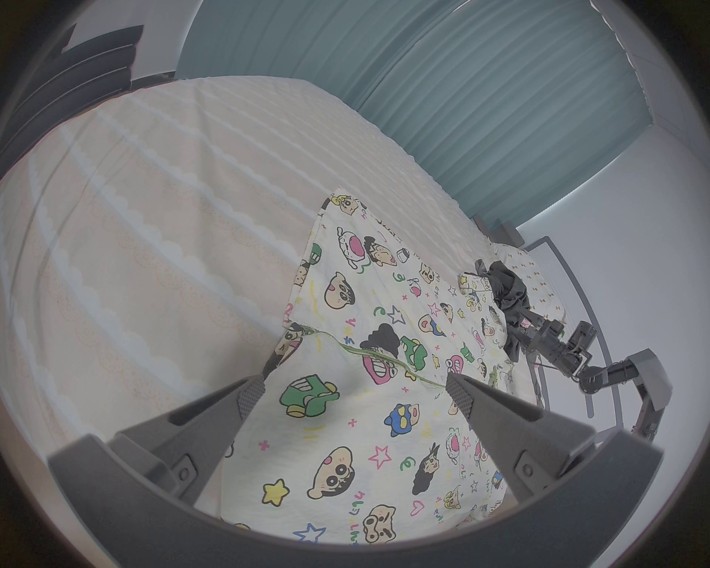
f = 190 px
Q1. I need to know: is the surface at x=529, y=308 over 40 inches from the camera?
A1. No

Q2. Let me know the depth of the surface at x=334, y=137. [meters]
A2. Estimated at 0.451 meters.

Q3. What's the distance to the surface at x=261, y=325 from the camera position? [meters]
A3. The camera is 0.149 meters from the surface at x=261, y=325.

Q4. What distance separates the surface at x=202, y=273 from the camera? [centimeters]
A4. Depth: 13.5 centimeters.

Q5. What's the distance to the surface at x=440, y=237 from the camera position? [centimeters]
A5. Around 53.7 centimeters.

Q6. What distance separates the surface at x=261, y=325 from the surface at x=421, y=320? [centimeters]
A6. Roughly 22.2 centimeters.

